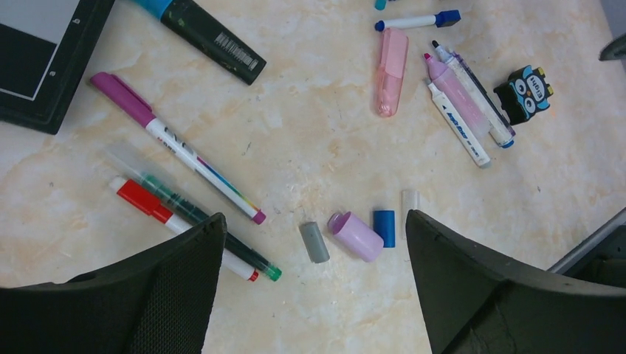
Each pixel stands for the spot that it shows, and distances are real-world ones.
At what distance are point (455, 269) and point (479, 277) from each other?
0.015 m

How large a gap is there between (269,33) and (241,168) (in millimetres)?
114

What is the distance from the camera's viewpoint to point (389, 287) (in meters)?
0.272

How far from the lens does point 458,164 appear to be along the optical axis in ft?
1.057

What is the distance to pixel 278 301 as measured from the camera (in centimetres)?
23.4

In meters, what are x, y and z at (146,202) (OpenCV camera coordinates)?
(-0.107, 0.016, 0.197)

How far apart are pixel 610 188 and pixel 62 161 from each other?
600 millimetres

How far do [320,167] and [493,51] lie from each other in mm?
266

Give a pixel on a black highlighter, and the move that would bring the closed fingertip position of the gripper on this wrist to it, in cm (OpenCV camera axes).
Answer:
[211, 36], offset (-7.6, -11.9, 7.5)

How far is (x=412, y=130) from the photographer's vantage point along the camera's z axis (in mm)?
304

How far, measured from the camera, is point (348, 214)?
0.821 feet

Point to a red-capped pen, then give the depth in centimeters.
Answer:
(158,211), 20.1 centimeters

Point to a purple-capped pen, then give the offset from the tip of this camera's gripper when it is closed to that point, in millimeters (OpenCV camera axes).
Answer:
(177, 147), offset (-93, -39, 62)

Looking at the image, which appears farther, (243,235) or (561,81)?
(561,81)

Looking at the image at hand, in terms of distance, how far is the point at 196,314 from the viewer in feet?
0.361

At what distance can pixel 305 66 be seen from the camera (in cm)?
26.8

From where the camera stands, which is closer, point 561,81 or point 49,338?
point 49,338

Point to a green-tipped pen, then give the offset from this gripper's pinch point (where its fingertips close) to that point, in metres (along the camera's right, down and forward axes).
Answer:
[246,253], offset (-0.050, 0.034, 0.072)

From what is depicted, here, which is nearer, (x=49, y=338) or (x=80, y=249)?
(x=49, y=338)

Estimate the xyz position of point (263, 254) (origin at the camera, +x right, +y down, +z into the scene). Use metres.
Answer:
(-0.040, 0.057, 0.234)

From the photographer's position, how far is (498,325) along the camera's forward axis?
0.074 meters
